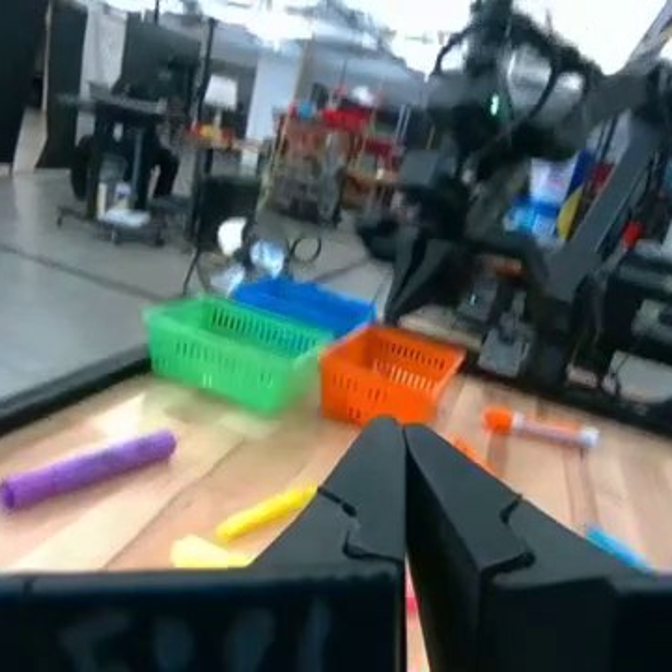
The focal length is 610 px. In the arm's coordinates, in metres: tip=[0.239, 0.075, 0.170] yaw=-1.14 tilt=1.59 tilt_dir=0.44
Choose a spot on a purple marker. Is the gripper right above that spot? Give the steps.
Purple marker: at (25, 488)
Where the gripper would land: below the image
Error right in the image ≈ -0.141 m
Error up in the image ≈ 0.152 m
Image right, in the arm's axes = (cos(yaw), sin(yaw)) = (cos(-1.14), sin(-1.14)) = (0.418, -0.909)
Image up, in the arm's axes = (-sin(yaw), cos(yaw)) = (0.909, 0.418)
Move = error right × image right + error up × image up = -0.141 × (0.418, -0.909) + 0.152 × (0.909, 0.418) = (0.079, 0.192) m
New position = tip + move = (0.239, 0.075) + (0.079, 0.192) = (0.318, 0.267) m
Distance to move = √(0.079² + 0.192²) = 0.208 m
Lined up (within 0.02 m)? 0.208 ≥ 0.02, so no
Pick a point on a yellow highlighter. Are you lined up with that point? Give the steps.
Yellow highlighter: at (195, 553)
Where the gripper would land: below the image
Error right in the image ≈ -0.055 m
Error up in the image ≈ 0.142 m
Image right, in the arm's axes = (cos(yaw), sin(yaw)) = (cos(-1.14), sin(-1.14)) = (0.418, -0.909)
Image up, in the arm's axes = (-sin(yaw), cos(yaw)) = (0.909, 0.418)
Move = error right × image right + error up × image up = -0.055 × (0.418, -0.909) + 0.142 × (0.909, 0.418) = (0.106, 0.109) m
New position = tip + move = (0.239, 0.075) + (0.106, 0.109) = (0.345, 0.184) m
Distance to move = √(0.106² + 0.109²) = 0.152 m
Lined up (within 0.02 m)? 0.152 ≥ 0.02, so no
